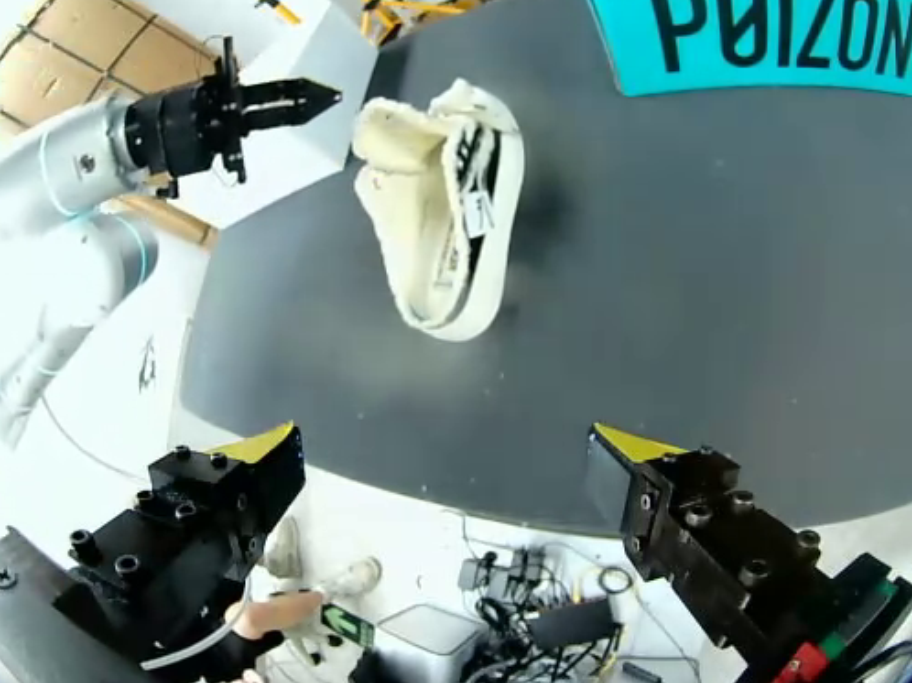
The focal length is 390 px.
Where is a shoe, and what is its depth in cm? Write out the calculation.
Location: (414, 156)
Opposite edges: (367, 210), (515, 210)
Size in the image = 515 - 367 = 148 px
Actual size: about 12.6 cm
Depth = focal length * actual size / size in the image = 390 * 12.6 / 148 = 33.2 cm
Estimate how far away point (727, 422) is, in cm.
19.7
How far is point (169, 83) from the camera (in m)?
1.066
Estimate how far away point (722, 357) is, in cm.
21.3
